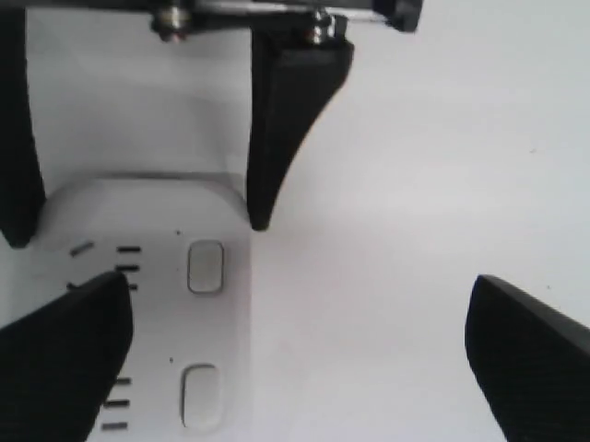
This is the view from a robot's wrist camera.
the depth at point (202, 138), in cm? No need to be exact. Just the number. 20
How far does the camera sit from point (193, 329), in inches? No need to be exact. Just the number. 6
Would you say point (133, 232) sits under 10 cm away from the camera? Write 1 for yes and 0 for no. 0
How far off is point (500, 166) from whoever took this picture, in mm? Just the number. 223
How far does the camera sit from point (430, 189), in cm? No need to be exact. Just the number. 21
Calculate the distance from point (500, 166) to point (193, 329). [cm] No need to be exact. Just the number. 16
